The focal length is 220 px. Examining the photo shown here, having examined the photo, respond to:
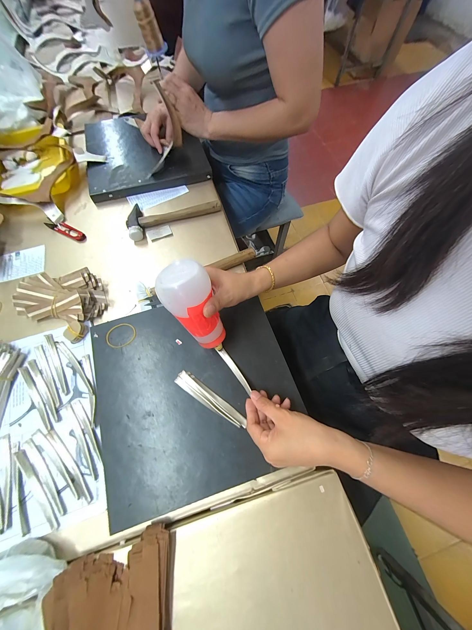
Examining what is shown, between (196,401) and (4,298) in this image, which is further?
(4,298)

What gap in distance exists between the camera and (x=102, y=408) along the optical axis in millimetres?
343

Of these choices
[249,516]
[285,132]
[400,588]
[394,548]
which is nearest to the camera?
[249,516]

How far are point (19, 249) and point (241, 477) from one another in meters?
0.639

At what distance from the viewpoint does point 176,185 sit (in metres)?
0.550

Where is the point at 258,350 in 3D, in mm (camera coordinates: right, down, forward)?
(38, 60, 369)

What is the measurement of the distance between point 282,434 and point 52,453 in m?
0.348

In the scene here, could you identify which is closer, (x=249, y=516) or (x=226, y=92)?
(x=249, y=516)

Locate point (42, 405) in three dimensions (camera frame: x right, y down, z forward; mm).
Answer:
(-315, 147, 354)

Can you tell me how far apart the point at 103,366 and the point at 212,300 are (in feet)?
0.755

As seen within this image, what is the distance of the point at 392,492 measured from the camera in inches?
9.31

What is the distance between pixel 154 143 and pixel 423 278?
2.132ft

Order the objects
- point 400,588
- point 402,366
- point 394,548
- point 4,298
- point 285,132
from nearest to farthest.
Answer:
1. point 402,366
2. point 4,298
3. point 285,132
4. point 400,588
5. point 394,548

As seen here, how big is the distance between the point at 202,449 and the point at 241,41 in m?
0.714

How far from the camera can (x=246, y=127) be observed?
0.487 metres

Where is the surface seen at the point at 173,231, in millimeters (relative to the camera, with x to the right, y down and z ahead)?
(-143, -192, 499)

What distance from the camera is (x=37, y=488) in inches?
12.32

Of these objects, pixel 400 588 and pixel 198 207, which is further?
pixel 400 588

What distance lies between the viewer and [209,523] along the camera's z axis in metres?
0.300

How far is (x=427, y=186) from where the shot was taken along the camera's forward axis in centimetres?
16.5

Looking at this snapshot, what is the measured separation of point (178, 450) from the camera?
1.034 ft

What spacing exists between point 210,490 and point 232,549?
2.97 inches

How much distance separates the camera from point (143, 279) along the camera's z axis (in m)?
0.446
